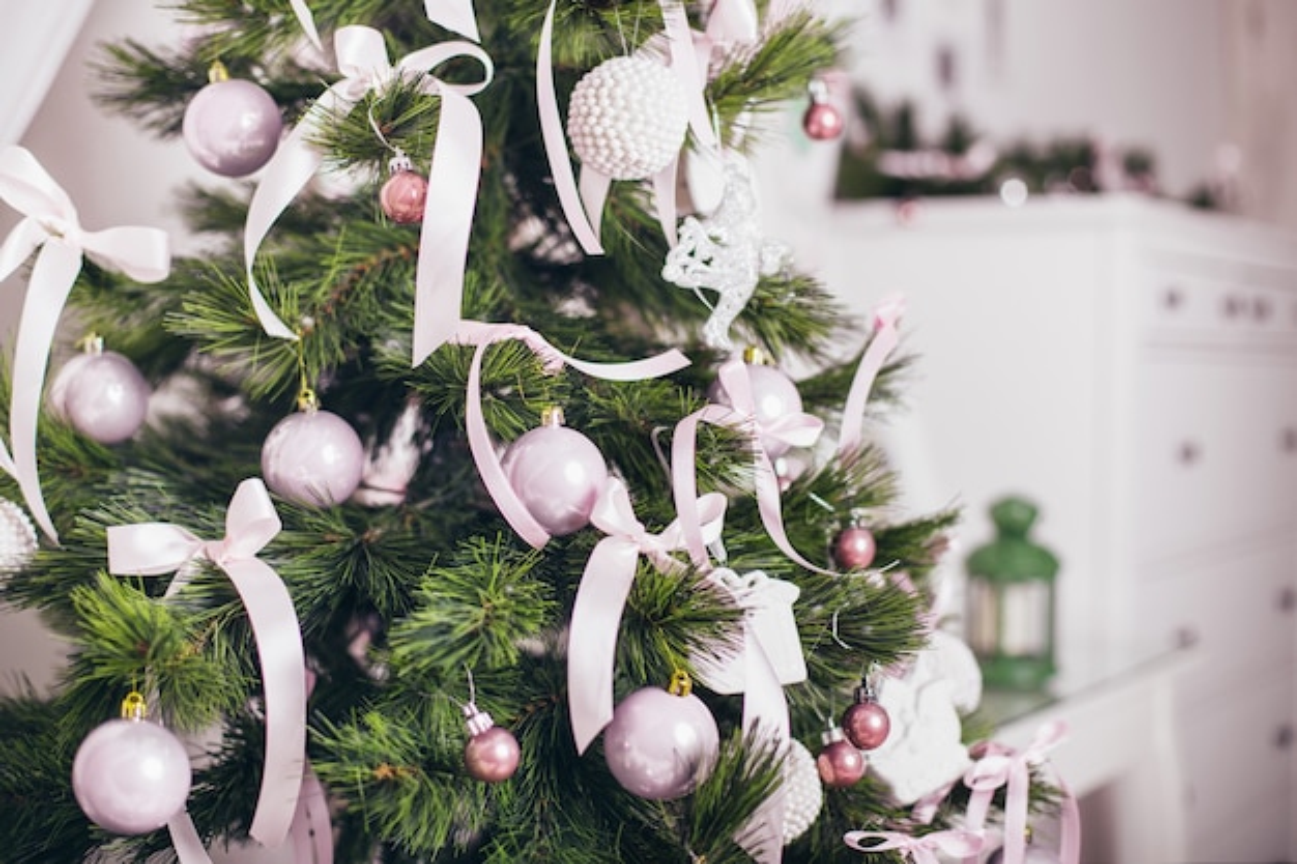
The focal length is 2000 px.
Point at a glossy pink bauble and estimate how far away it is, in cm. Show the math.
Pixel: (131, 775)
Edges: (73, 775), (191, 778)
Span in pixels = √((191 − 73)² + (778 − 775)²) = 118 px
Physical span ≈ 5.9 cm
Distance from the camera = focal length × physical span / span in pixels = 2000 × 5.9 / 118 = 100.0 cm
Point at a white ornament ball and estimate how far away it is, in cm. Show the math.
Pixel: (628, 119)
Edges: (603, 173), (653, 61)
Span in pixels = √((653 − 603)² + (173 − 61)²) = 123 px
Physical span ≈ 6.7 cm
Distance from the camera = focal length × physical span / span in pixels = 2000 × 6.7 / 123 = 108.9 cm
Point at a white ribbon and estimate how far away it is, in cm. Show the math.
Pixel: (442, 173)
Edges: (380, 36), (413, 359)
Span in pixels = √((413 − 380)² + (359 − 36)²) = 325 px
Physical span ≈ 17.4 cm
Distance from the camera = focal length × physical span / span in pixels = 2000 × 17.4 / 325 = 107.1 cm
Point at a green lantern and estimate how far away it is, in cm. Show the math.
Pixel: (1012, 601)
Edges: (1010, 498), (1014, 688)
Span in pixels = √((1014 − 1010)² + (688 − 498)²) = 190 px
Physical span ≈ 19.4 cm
Distance from the camera = focal length × physical span / span in pixels = 2000 × 19.4 / 190 = 204.2 cm
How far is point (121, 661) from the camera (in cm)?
100.0
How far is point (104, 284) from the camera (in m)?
1.23
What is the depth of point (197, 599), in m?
1.07
